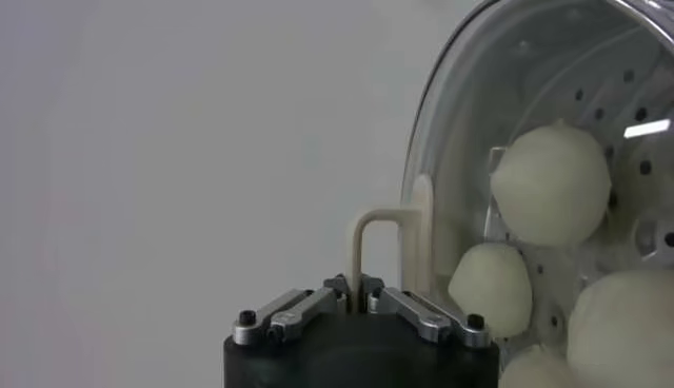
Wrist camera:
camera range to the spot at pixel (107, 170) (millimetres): 480
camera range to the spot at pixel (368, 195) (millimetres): 492
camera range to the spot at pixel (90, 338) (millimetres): 476
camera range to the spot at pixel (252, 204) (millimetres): 487
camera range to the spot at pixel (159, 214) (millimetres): 482
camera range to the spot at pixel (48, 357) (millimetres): 474
